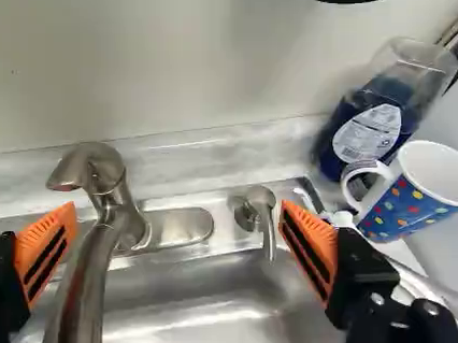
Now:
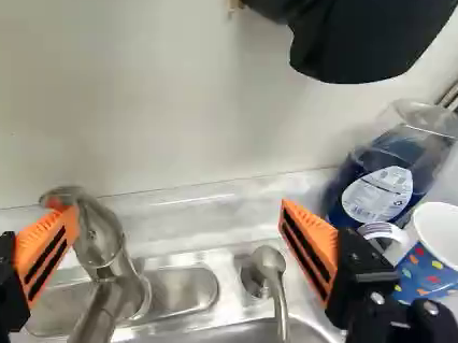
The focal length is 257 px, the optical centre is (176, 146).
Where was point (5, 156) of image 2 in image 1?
[6, 97]
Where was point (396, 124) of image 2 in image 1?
[391, 63]
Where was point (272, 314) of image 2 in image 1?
[261, 245]
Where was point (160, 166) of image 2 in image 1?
[158, 109]
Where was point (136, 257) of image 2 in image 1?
[138, 198]
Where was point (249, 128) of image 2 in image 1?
[246, 69]
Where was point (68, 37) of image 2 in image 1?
out of view
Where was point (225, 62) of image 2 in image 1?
out of view
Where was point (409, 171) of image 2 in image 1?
[398, 109]
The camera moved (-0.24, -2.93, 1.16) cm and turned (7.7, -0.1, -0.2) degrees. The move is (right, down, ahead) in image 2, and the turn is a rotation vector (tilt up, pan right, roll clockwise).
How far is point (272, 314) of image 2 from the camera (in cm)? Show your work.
In image 1: (261, 245)
Lens distortion: small
Without the rotation = (261, 245) rotated by (-7.7, 0.1, 0.2) degrees = (267, 287)
Disparity in y = 287 - 314 = -27 px
Pixels from centre = 287 - 146 = 141 px
Depth = (focal length × move down - pixels from centre × move ahead) / disparity = (257 × (-2.93) - 141 × 1.16) / (-27) = (-753.01 - 163.56) / (-27) = -916.57 / (-27) = 33.9 cm
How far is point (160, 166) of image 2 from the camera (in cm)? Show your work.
In image 1: (158, 109)
Lens distortion: small
Without the rotation = (158, 109) rotated by (-7.7, 0.1, 0.2) degrees = (159, 144)
Disparity in y = 144 - 166 = -22 px
Pixels from centre = 144 - 146 = -2 px
Depth = (focal length × move down - pixels from centre × move ahead) / disparity = (257 × (-2.93) - (-2) × 1.16) / (-22) = (-753.01 - (-2.32)) / (-22) = -750.69 / (-22) = 34.1 cm
